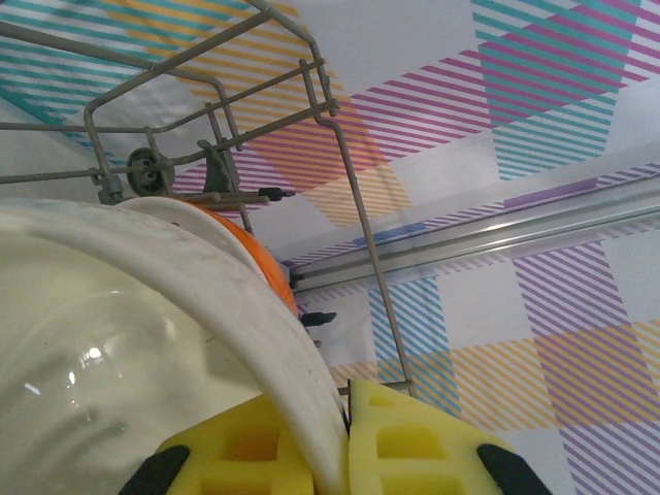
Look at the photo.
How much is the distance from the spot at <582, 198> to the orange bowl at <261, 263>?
0.393 metres.
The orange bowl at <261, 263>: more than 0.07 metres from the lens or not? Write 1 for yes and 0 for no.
1
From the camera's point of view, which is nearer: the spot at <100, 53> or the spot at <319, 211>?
The spot at <100, 53>.
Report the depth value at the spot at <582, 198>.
0.417 metres.
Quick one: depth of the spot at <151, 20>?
0.217 metres.
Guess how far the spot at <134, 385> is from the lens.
0.130 metres.
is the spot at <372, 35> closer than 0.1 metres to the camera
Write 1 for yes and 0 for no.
0
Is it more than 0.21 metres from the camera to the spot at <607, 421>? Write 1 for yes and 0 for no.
1
